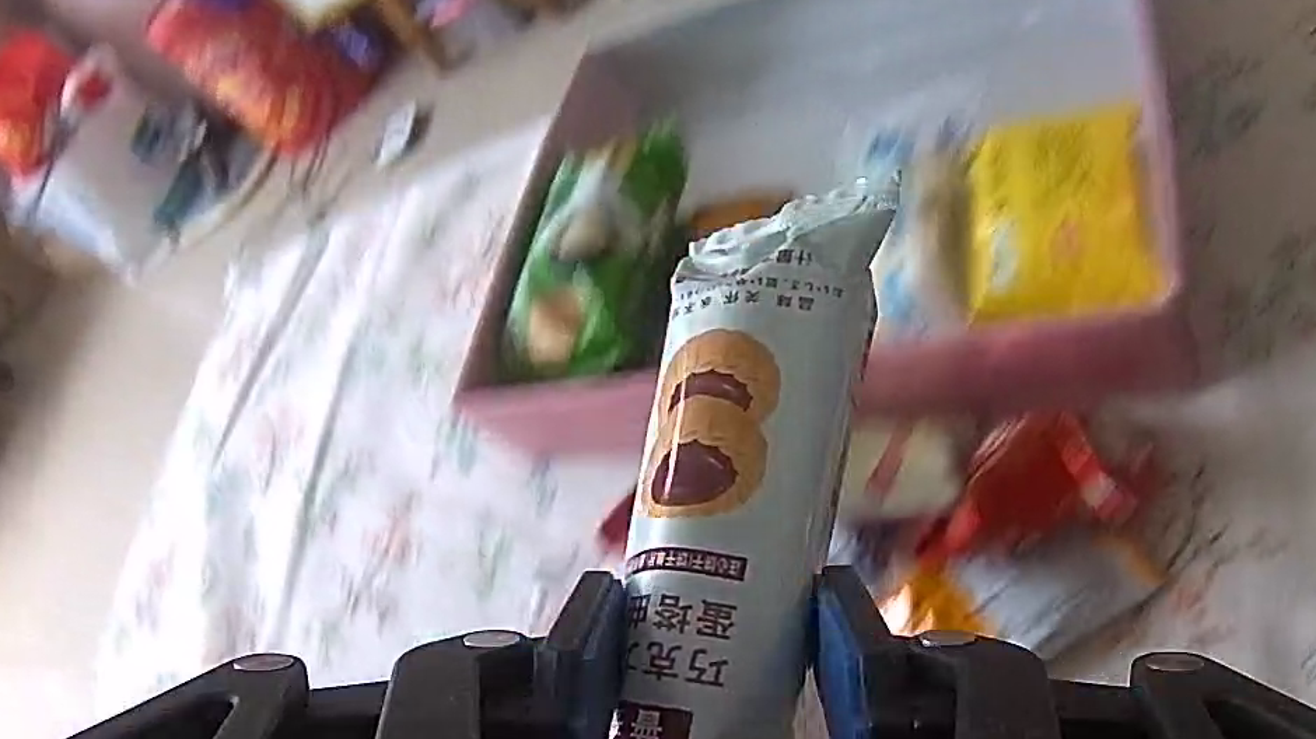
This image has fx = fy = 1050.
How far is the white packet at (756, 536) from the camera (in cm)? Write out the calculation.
Actual size ≈ 2.4 cm
Edge pixels: (633, 515), (826, 548)
Apparent size = √((826 − 633)² + (548 − 515)²) = 196 px
Depth = focal length × actual size / apparent size = 1050 × 2.4 / 196 = 12.9 cm
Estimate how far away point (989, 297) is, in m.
0.301
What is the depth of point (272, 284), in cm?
60.8
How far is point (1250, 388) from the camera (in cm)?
26.0
